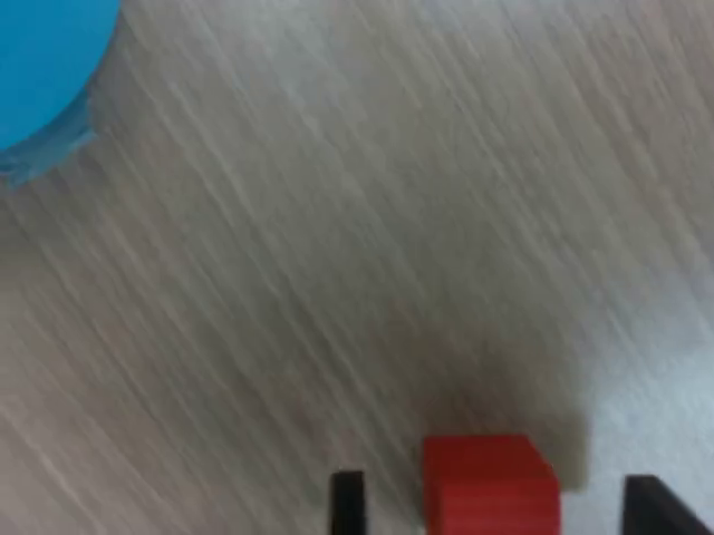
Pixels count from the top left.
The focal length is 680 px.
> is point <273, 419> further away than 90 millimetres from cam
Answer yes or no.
yes
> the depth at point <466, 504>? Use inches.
approximately 5.6 inches
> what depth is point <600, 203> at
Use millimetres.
approximately 160 millimetres
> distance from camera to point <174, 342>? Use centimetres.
approximately 15.8 centimetres
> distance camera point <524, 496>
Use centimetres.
approximately 14.3 centimetres
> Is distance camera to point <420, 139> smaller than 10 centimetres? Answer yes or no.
no
